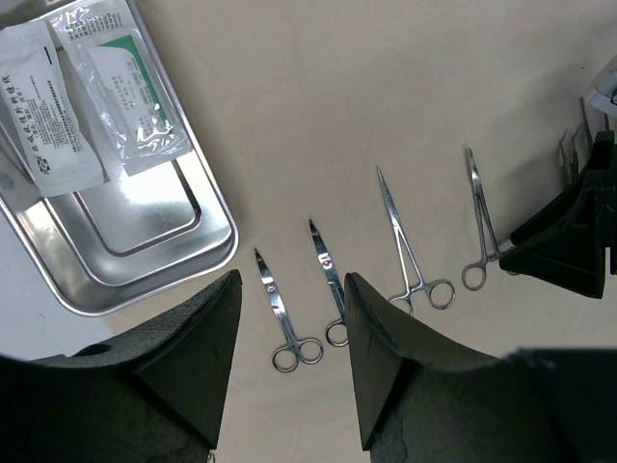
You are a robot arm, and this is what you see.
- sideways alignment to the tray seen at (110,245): Left by 172 mm
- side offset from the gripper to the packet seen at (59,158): Left by 202 mm
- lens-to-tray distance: 336 mm
